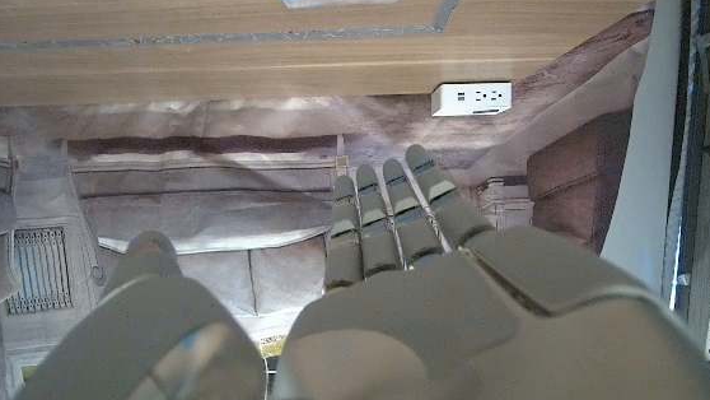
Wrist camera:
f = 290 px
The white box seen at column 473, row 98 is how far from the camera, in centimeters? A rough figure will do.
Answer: I'd say 55 centimeters.
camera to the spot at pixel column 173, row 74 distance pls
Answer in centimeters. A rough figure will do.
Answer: It's about 47 centimeters away.
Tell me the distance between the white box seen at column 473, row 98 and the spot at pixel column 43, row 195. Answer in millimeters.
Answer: Approximately 962 millimeters.
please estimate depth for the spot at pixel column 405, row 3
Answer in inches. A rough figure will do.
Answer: Looks like 12 inches.
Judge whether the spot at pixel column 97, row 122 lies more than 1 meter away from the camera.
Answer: nope
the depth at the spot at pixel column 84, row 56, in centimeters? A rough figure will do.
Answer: About 40 centimeters.
